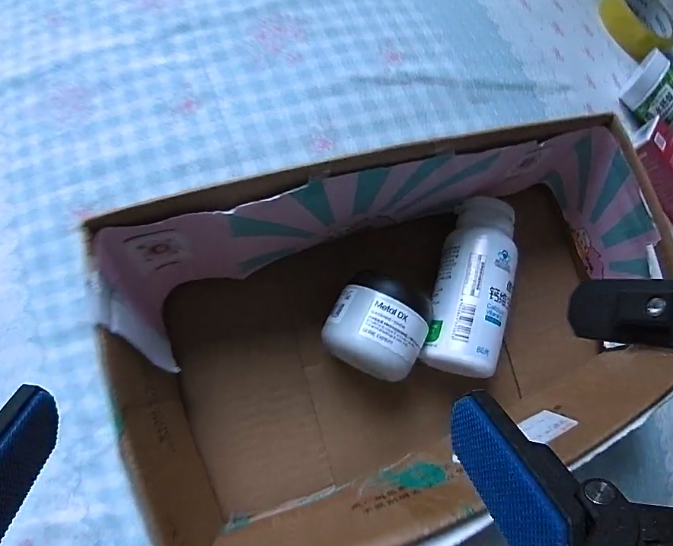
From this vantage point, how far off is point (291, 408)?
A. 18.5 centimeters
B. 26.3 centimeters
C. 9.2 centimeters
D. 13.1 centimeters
B
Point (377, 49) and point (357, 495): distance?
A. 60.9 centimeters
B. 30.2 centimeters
B
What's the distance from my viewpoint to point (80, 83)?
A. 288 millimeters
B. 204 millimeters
A
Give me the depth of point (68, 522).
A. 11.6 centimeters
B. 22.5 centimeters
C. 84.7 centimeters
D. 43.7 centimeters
B
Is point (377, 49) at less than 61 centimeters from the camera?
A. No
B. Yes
B
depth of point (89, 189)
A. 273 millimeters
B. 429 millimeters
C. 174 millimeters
A
